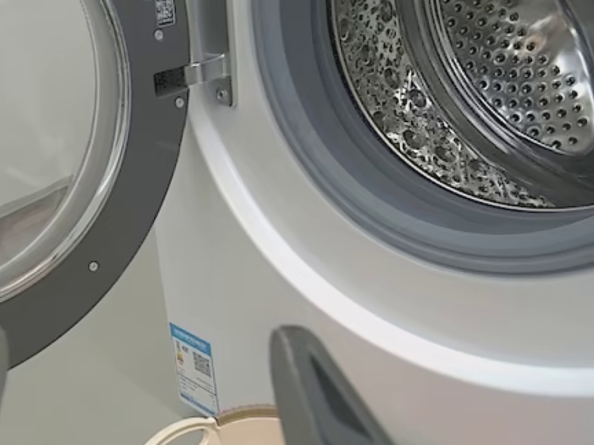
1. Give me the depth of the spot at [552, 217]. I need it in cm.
46 centimetres
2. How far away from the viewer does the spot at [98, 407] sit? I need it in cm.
74 centimetres
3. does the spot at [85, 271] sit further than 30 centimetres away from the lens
yes
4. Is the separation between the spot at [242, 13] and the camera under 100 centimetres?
yes
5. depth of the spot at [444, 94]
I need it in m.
0.74 metres
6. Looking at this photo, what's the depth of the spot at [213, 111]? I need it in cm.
54 centimetres
